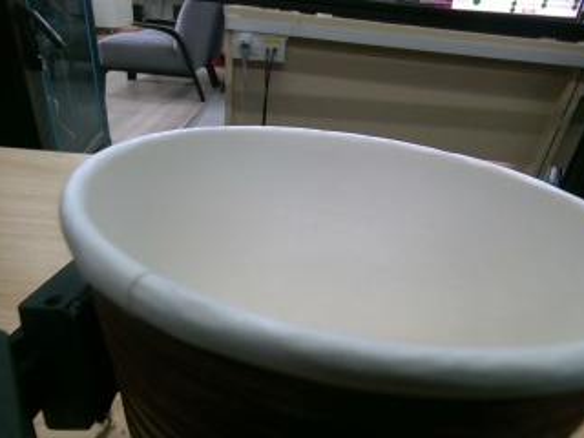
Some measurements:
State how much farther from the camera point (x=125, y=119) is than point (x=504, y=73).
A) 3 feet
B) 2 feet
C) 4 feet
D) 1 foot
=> C
